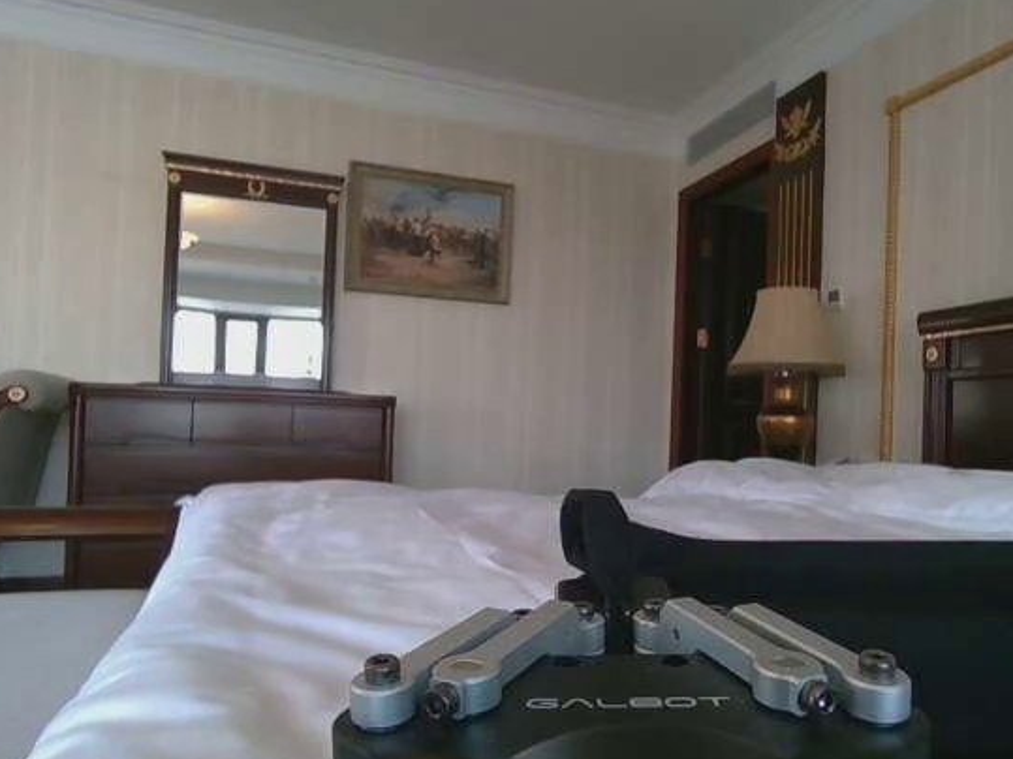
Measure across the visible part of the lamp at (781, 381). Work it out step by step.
Physical size ≈ 57.6 cm
Endpoints: (760, 435), (817, 290)
Size in pixels = sqrt((817 - 760)^2 + (435 - 290)^2) = 156 px
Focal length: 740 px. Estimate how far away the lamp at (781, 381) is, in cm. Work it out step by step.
Depth = focal length * physical size / size in pixels = 740 * 57.6 / 156 = 273.2 cm
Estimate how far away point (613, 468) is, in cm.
395.3
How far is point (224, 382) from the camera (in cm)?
322.5
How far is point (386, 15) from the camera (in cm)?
310.8
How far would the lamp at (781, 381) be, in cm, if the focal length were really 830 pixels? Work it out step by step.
Depth = focal length * physical size / size in pixels = 830 * 57.6 / 156 = 306.5 cm
